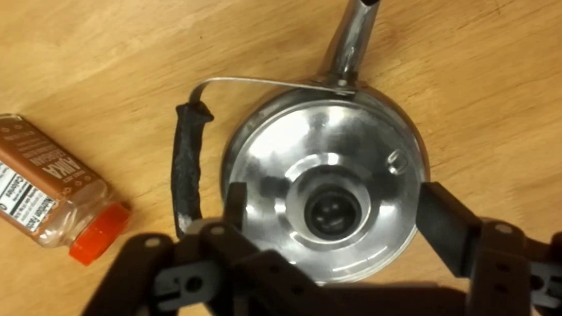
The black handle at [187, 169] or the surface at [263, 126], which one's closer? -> surface at [263, 126]
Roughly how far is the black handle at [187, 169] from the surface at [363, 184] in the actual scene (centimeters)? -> 8.4
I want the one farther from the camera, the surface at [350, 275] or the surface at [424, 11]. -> surface at [424, 11]
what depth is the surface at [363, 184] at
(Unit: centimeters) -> 16.1
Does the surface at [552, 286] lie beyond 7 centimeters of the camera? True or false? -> true
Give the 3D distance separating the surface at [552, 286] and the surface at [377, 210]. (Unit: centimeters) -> 6.5
